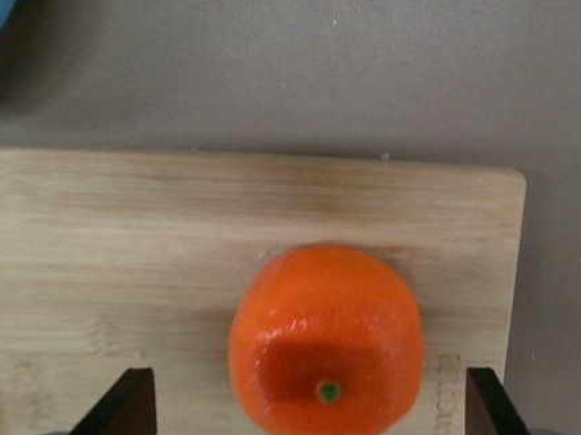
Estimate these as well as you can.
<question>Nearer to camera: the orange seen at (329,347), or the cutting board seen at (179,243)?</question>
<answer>The orange</answer>
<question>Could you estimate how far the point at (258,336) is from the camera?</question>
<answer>7.3 inches</answer>
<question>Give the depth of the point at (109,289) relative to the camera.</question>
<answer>9.3 inches</answer>
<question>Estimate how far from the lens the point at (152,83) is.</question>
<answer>9.0 inches</answer>
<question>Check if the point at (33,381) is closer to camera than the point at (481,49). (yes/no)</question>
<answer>No</answer>
